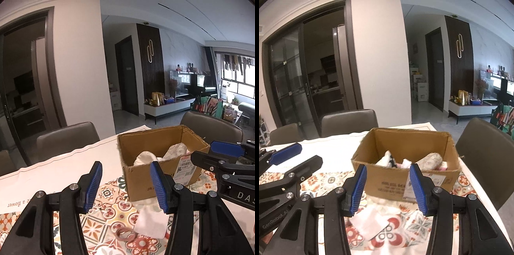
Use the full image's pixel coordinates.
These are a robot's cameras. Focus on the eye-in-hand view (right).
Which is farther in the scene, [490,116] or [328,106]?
[328,106]

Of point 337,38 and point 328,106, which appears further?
point 328,106

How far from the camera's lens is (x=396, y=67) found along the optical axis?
4.107ft

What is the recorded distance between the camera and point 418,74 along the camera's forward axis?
3493mm

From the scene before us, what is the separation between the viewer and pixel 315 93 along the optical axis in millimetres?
2986

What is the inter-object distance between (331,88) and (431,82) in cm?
281.1

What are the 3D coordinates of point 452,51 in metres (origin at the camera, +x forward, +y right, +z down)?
(1.784, 1.275, -1.517)

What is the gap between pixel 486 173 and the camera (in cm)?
30.1

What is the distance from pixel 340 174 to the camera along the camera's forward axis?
39.8 cm

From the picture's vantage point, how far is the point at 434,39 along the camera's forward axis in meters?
2.26

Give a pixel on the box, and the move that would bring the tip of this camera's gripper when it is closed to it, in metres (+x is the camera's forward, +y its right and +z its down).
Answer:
(404, 180), offset (0.100, 0.034, 0.062)

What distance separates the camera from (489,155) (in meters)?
0.32

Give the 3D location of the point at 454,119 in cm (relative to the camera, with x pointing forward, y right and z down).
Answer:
(231.7, 147.2, -19.9)

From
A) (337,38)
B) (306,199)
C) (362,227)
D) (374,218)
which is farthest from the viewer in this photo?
(337,38)

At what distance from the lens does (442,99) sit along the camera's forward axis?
2655 millimetres

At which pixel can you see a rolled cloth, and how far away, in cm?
(431, 161), 26.6 cm

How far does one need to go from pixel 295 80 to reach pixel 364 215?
1822mm

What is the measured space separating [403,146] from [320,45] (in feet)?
12.40

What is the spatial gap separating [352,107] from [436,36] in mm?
2598
